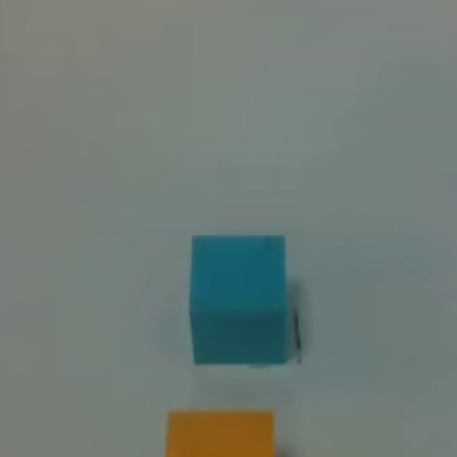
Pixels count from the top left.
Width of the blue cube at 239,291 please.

0.040m

